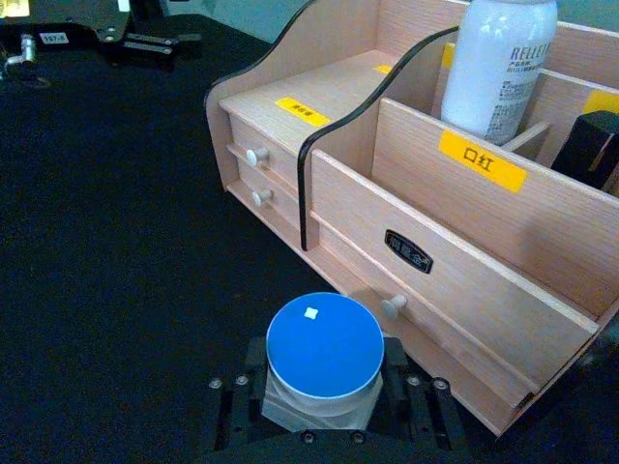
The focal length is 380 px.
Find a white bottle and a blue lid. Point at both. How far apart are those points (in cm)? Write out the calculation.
White bottle: at (506, 36), depth ~ 17.7 cm
Blue lid: at (325, 347), depth ~ 17.1 cm
Offset across the image ~ 16.7 cm
Depth offset = 17.7 - 17.1 = 0.6 cm
Total distance = sqrt(offset across the image**2 + depth offset**2) = sqrt(16.7**2 + 0.6**2) = 16.7 cm
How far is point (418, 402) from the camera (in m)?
0.13
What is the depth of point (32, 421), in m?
0.21
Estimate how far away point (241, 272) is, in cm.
27.7
